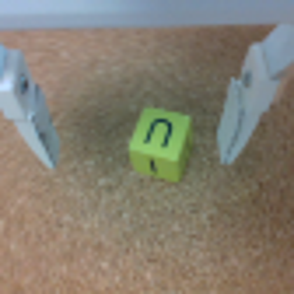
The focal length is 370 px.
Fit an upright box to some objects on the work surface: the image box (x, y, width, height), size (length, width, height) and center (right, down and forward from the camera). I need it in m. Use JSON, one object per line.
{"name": "yellow-green letter cube", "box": [130, 108, 62, 74], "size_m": [0.036, 0.035, 0.034], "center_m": [0.011, 0.000, 0.249]}

